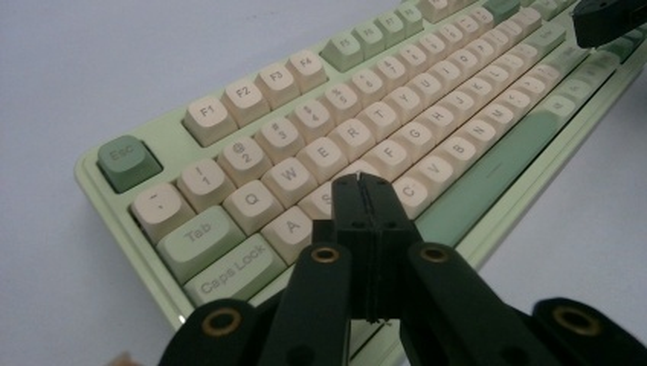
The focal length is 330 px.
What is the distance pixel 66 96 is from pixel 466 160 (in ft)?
0.743

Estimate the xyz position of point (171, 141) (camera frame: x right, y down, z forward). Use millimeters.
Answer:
(-67, -19, 146)

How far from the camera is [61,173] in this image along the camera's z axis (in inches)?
6.53

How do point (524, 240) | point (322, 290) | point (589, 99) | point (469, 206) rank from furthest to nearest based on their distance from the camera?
point (589, 99) → point (524, 240) → point (469, 206) → point (322, 290)

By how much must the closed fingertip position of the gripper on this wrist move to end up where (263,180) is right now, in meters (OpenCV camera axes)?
(-0.035, -0.009, 0.025)

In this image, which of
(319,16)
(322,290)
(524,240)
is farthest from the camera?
(319,16)

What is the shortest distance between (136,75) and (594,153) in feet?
0.955

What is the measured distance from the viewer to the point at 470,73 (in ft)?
0.639

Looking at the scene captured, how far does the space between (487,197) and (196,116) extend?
131mm

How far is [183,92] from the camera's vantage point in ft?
0.672

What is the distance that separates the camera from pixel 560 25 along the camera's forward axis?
0.240 m

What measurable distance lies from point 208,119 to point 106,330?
0.093 metres

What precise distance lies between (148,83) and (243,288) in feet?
0.527

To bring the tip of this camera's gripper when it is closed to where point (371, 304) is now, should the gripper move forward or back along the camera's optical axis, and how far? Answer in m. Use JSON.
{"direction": "back", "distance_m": 0.037}

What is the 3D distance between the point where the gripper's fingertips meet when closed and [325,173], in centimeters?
3.3

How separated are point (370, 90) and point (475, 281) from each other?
0.410 feet

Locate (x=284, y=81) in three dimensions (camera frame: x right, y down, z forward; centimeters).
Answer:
(-1.9, -5.0, 16.1)

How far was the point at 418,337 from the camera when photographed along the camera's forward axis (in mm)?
67

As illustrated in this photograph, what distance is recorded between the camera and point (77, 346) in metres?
0.124

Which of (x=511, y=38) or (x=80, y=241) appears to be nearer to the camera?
(x=80, y=241)

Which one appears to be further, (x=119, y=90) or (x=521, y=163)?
(x=119, y=90)

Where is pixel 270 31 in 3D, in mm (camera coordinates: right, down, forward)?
(-40, -115, 249)

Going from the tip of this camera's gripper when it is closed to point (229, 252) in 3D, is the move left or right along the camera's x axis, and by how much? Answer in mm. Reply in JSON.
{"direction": "left", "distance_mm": 44}

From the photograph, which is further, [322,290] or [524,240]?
[524,240]

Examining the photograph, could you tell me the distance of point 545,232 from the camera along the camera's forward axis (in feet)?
0.551

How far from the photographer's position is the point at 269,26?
25.2cm

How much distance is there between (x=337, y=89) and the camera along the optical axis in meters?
0.164
